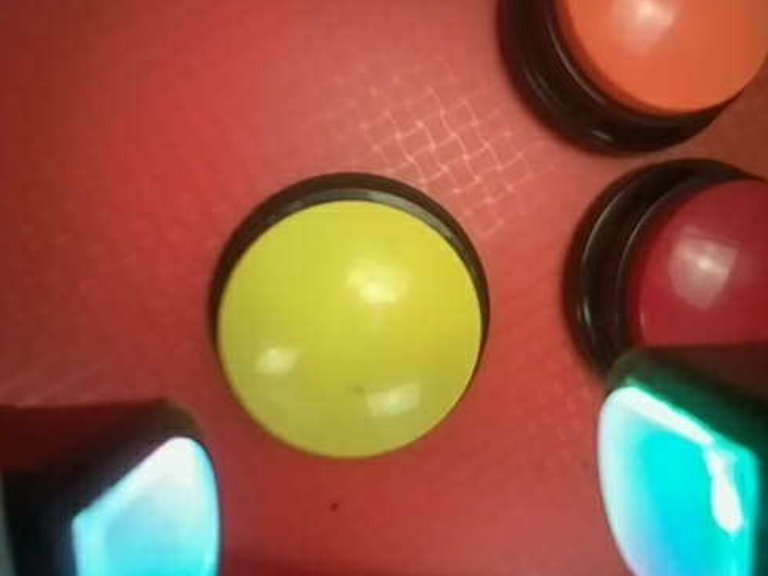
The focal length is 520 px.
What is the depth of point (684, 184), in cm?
15.6
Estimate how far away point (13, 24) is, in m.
0.151
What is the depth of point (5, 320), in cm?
15.6
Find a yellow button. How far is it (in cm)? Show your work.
Position in the image: (350, 333)
Edges: (217, 329), (480, 329)
Size in the image = 480 - 217 = 263 px
Real size: about 7.0 cm
Depth = focal length * real size / size in the image = 520 * 7.0 / 263 = 13.8 cm
